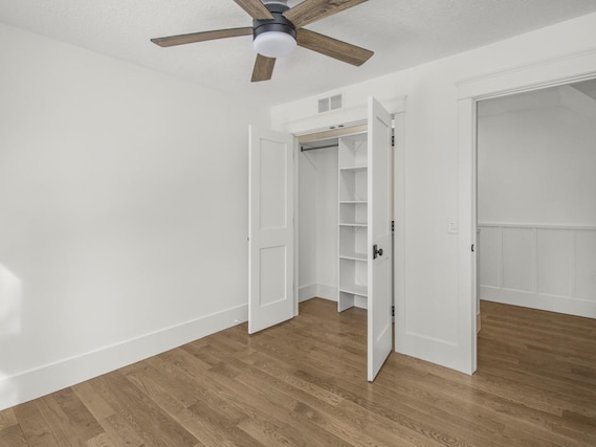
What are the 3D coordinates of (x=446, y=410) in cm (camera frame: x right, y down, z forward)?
(94, 118, 210)

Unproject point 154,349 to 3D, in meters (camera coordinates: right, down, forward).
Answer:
(-1.26, 1.11, 2.99)

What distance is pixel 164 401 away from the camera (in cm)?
226

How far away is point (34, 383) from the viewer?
234cm

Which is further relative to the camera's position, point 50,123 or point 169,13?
point 50,123

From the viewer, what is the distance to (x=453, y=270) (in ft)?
8.80

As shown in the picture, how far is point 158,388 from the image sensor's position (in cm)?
242

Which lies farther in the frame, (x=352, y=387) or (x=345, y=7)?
(x=352, y=387)

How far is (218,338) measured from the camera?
331cm

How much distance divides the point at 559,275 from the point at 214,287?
13.0 feet

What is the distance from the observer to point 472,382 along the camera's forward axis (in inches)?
95.5

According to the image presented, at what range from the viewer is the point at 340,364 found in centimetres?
273

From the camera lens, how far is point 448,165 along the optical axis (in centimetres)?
267

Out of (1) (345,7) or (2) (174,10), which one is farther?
(2) (174,10)

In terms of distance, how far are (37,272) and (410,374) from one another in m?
2.81

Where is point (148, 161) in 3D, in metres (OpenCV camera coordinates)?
(-1.31, -0.54, 2.95)

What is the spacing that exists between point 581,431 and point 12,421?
3361mm

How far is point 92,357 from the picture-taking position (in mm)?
2620

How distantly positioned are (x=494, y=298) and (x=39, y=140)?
199 inches

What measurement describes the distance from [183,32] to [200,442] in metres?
2.57

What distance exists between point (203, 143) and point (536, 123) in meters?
3.94

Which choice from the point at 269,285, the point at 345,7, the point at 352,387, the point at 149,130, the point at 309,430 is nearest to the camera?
the point at 345,7

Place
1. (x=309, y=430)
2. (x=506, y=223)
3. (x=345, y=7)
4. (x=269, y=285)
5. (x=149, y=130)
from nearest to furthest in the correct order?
1. (x=345, y=7)
2. (x=309, y=430)
3. (x=149, y=130)
4. (x=269, y=285)
5. (x=506, y=223)
